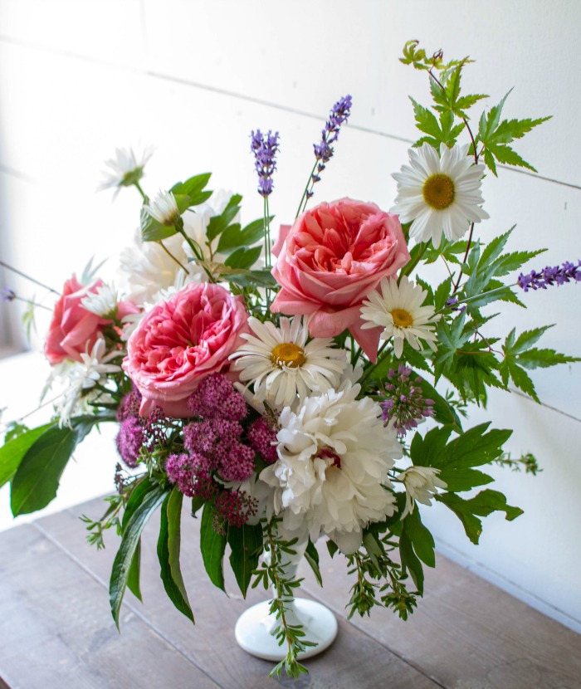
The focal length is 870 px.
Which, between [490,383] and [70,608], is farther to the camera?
[70,608]

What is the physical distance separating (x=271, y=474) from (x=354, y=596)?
0.12 meters

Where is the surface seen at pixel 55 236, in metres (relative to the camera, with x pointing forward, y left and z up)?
(1.81, 0.49, 0.23)

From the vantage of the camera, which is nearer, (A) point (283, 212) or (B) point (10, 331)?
(A) point (283, 212)

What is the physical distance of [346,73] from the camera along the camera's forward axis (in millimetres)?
1053

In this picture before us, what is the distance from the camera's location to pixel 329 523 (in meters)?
0.66

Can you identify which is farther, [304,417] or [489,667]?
[489,667]

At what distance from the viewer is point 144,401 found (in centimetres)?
73

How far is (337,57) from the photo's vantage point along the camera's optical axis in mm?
1061

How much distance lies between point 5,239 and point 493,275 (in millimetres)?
1556

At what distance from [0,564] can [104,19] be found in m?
0.93

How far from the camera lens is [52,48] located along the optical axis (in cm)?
163

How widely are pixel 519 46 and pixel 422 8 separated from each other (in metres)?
0.14

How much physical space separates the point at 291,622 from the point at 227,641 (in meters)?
0.07

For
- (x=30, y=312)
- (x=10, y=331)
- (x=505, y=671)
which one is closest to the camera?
(x=505, y=671)

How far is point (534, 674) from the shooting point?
855 mm

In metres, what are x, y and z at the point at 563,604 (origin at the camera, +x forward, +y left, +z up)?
(0.97, -0.30, -0.29)

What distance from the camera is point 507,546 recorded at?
102 centimetres

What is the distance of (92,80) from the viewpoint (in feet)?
5.09

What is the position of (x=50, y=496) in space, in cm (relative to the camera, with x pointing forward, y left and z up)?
(86, 24, -15)

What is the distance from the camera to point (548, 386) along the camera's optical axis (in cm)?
92

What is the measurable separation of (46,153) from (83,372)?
3.49ft

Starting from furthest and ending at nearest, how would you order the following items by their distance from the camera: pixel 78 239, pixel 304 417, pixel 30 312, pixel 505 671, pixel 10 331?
1. pixel 10 331
2. pixel 78 239
3. pixel 30 312
4. pixel 505 671
5. pixel 304 417
